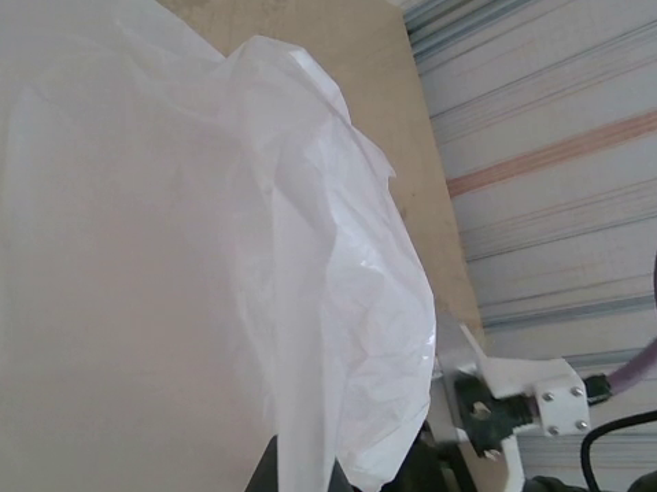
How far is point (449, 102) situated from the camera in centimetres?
85.8

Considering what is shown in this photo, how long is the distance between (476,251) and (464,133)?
0.18 meters

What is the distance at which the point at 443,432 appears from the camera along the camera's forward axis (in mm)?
199

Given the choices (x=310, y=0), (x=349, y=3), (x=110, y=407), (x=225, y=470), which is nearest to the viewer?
(x=110, y=407)

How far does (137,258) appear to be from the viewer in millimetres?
334

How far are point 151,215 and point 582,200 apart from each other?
24.54 inches

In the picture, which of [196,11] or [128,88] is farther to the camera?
[196,11]

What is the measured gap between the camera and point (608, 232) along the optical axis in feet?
2.46

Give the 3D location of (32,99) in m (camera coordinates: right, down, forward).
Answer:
(-0.170, -0.084, 0.297)

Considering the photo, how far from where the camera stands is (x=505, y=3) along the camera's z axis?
796mm

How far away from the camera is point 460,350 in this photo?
0.20 meters

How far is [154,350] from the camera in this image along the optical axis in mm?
327

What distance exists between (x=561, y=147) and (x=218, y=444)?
64.4 centimetres

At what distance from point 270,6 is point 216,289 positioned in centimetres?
33.0

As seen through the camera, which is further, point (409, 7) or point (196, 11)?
point (409, 7)

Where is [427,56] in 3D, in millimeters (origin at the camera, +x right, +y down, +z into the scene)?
(154, -297, 869)

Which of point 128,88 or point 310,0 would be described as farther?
point 310,0

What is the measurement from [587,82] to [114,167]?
65.6cm

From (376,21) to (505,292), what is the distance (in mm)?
437

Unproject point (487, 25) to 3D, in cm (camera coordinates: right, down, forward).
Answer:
(23.2, -32.3, 81.4)

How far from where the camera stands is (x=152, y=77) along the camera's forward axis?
0.38m

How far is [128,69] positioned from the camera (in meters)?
0.36

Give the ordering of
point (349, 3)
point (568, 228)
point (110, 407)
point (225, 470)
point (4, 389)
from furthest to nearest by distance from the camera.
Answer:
point (568, 228)
point (349, 3)
point (225, 470)
point (110, 407)
point (4, 389)
